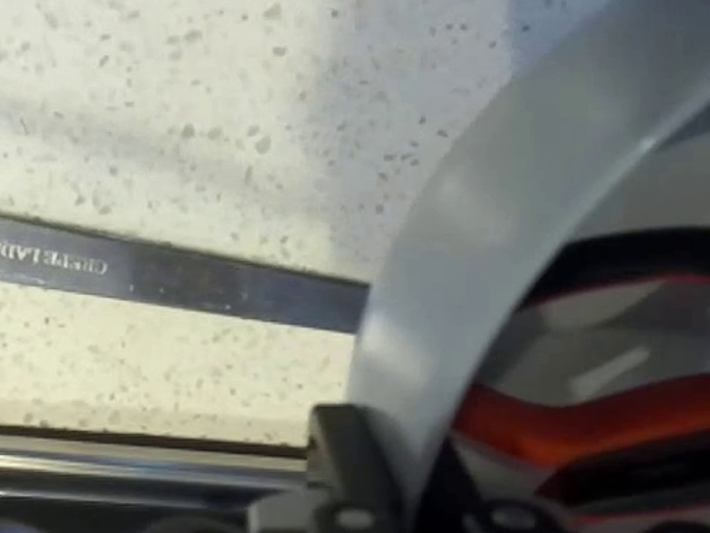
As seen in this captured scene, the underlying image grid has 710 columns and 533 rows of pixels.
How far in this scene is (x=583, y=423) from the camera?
0.612 ft

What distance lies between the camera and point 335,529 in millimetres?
124

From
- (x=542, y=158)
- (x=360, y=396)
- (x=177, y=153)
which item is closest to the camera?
(x=542, y=158)

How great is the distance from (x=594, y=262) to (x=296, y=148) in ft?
0.459

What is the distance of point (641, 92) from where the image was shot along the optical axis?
132 millimetres

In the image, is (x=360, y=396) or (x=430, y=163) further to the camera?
(x=430, y=163)

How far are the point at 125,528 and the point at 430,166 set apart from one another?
0.132 metres

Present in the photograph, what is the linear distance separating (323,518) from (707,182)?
9.5cm

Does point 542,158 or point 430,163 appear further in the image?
point 430,163

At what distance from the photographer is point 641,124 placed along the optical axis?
5.05 inches

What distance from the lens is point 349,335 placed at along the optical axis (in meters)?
0.312

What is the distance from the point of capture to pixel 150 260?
0.954ft

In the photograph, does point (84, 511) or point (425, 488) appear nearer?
point (425, 488)

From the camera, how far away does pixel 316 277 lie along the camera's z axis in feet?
0.995

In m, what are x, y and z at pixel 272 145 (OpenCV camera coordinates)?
(-0.023, -0.033, 0.287)

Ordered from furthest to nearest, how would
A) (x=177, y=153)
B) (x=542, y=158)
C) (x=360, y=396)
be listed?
(x=177, y=153)
(x=360, y=396)
(x=542, y=158)

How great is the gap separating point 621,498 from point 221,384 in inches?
6.03

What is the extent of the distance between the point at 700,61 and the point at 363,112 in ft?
0.540

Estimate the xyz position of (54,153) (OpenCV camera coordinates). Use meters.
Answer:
(-0.081, -0.031, 0.276)

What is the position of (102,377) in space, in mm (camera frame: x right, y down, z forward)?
(-75, 33, 303)

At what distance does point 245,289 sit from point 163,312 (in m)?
0.025

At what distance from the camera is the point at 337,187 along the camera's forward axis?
295mm

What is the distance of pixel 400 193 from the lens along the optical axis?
299 millimetres
